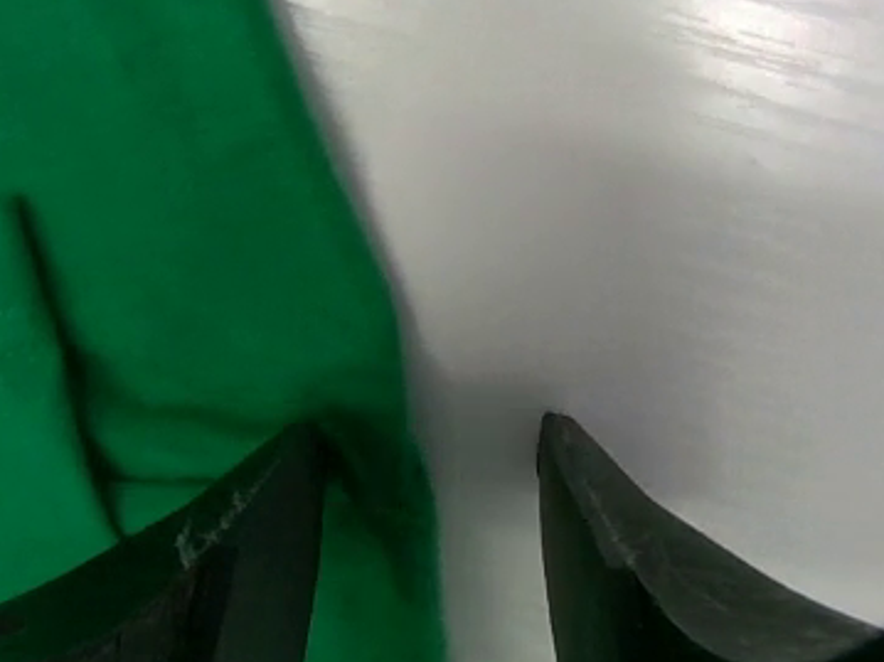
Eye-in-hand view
the green hem near (x=387, y=527) camera distance:
6 in
